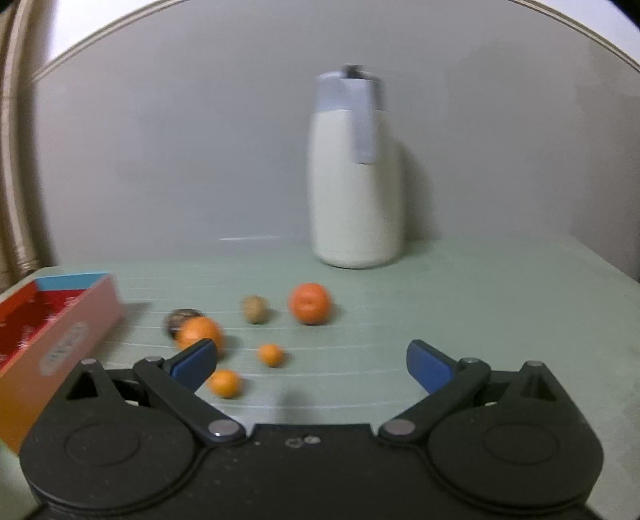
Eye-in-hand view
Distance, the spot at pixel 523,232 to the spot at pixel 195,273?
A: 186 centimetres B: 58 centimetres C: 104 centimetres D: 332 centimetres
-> B
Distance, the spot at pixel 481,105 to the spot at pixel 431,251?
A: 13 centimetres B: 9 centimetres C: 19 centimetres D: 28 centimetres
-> D
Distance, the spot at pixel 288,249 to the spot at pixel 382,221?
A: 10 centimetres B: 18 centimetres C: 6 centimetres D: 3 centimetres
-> B
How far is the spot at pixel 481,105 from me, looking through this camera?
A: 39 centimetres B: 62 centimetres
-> A
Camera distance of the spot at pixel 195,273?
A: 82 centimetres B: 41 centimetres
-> B
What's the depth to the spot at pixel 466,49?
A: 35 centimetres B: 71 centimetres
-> A
